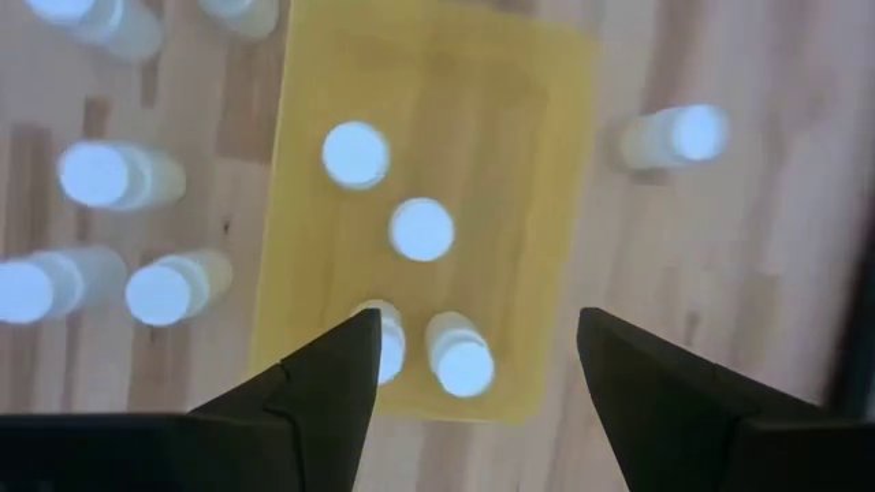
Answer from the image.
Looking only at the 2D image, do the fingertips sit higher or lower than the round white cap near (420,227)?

Lower.

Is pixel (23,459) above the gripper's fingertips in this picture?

No.

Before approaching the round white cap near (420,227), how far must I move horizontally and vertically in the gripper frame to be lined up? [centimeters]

Left: 2.2 centimeters, then down: 2.4 centimeters.

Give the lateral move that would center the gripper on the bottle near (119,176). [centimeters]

Left: 18.7 centimeters.

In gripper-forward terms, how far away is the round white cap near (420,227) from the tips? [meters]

0.153 meters.

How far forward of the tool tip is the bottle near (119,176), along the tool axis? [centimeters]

14.4 centimeters.

